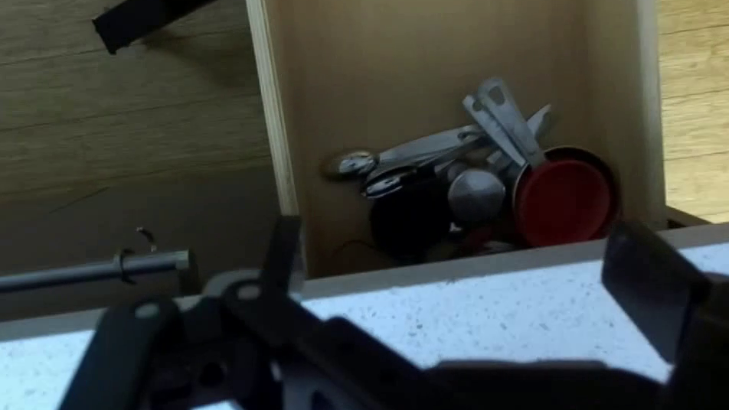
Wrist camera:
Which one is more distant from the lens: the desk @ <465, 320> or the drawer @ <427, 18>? the drawer
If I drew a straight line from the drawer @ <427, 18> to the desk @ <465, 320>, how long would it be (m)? 0.243 metres
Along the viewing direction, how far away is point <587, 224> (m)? 0.449 metres
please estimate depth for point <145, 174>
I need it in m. 1.225 metres
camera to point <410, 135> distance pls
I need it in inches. 18.4 inches
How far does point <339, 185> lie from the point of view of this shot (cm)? 47.1 centimetres
